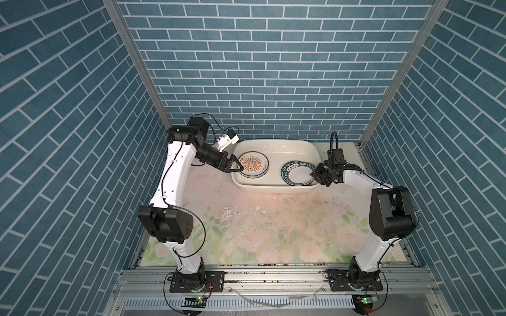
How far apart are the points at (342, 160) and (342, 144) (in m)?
0.505
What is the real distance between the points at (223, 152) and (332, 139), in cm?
45.0
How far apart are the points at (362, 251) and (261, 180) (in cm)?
56.1
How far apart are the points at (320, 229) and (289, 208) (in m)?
0.168
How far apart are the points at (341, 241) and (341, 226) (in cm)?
6.9
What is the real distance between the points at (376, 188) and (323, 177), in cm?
31.5
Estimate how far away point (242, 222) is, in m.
0.910
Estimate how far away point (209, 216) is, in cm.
92.8
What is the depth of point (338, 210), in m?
0.959
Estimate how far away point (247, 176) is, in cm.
104.2
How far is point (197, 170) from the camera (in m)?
1.092
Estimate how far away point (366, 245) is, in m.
0.615
